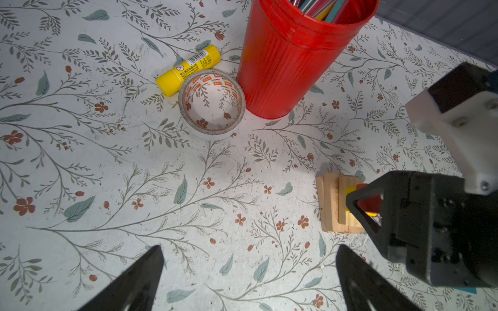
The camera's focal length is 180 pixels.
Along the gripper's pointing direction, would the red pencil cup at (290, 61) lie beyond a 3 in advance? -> Yep
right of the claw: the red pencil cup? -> Yep
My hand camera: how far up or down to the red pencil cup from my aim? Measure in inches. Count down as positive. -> -3.4
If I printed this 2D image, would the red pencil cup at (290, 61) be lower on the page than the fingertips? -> Nope
